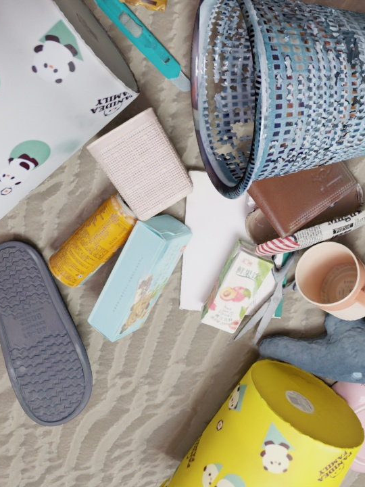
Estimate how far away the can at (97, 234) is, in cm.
83.2
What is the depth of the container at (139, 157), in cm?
76.3
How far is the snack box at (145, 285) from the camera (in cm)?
83.6
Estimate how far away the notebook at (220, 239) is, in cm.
85.6
